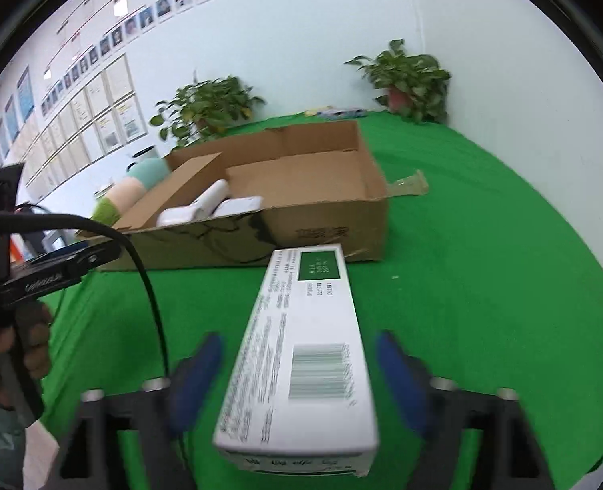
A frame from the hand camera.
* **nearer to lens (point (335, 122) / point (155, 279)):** point (155, 279)
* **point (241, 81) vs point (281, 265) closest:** point (281, 265)
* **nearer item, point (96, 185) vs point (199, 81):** point (199, 81)
